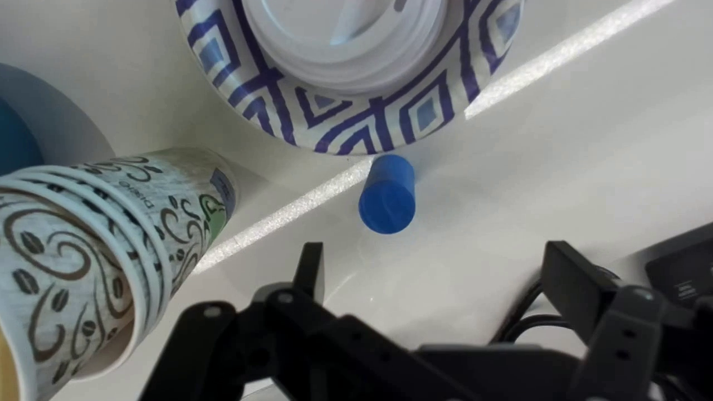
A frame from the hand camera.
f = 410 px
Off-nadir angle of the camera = 22 deg
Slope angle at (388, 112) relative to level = 38 deg
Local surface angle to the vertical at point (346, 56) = 87 deg
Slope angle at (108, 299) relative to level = 86 deg
